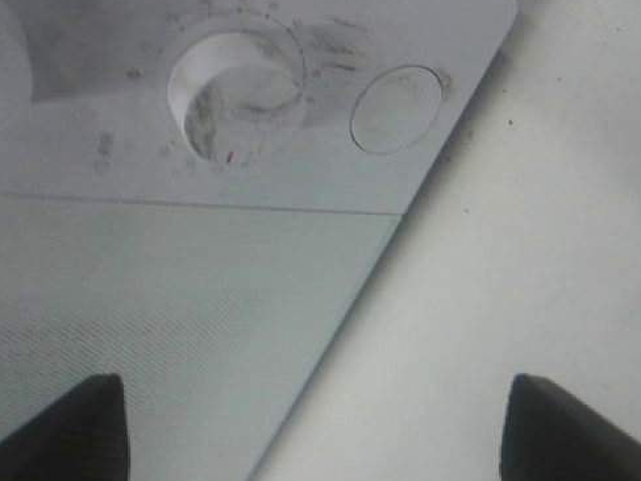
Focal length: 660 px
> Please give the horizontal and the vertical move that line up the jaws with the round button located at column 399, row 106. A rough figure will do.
Slide 32 mm right and 38 mm up.
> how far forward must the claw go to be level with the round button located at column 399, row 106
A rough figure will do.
130 mm along the approach axis.
